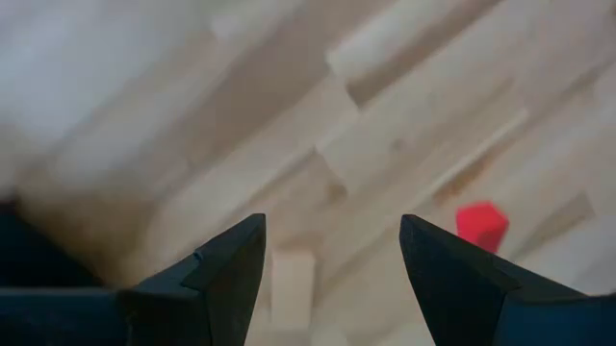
How far is the tan block located at 291,283 to the red block located at 480,226?
Answer: 16.2 centimeters.
I need to know: is the red block located at 480,226 over 37 centimeters from the camera? True or false?
Answer: False.
Depth estimate for the tan block located at 291,283, please.
Answer: 24.4 centimeters.
From this vantage point, how far off is the spot at pixel 178,175?
Answer: 20.5 centimeters.
I want to know how far the spot at pixel 584,266 is from the camera.
Answer: 30.3 centimeters.
Estimate the distance that separates the spot at pixel 118,108 and the spot at pixel 416,60.
Answer: 19.6 centimeters.
how far away is the spot at pixel 322,19 from the camera in this shot
Answer: 19.7 centimeters.
Say which is more distant from the camera: the spot at pixel 207,278 or the spot at pixel 49,178.
Answer: The spot at pixel 49,178.
